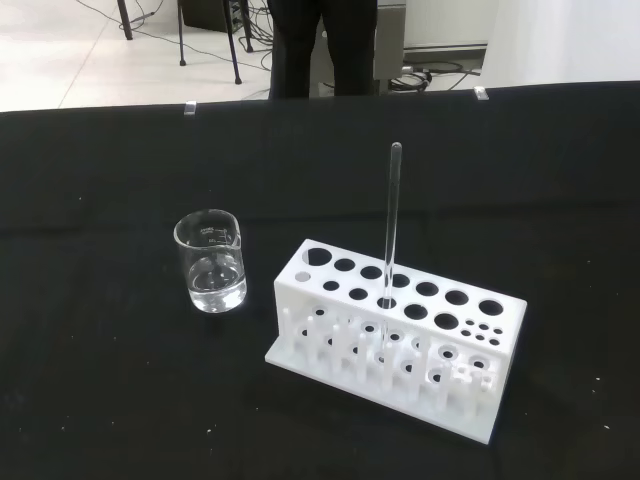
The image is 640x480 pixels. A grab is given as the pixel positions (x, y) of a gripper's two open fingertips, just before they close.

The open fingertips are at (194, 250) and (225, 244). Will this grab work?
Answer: No

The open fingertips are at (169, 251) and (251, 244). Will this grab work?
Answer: Yes

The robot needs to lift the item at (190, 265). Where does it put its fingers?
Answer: [[168, 255], [250, 240]]

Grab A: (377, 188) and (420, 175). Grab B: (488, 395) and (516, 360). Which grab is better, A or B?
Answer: A

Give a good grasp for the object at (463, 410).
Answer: [[387, 170], [410, 178]]

